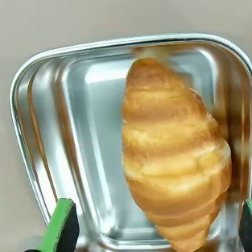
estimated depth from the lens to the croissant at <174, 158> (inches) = 6.3
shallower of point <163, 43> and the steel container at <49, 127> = point <163, 43>
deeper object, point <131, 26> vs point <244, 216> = point <131, 26>
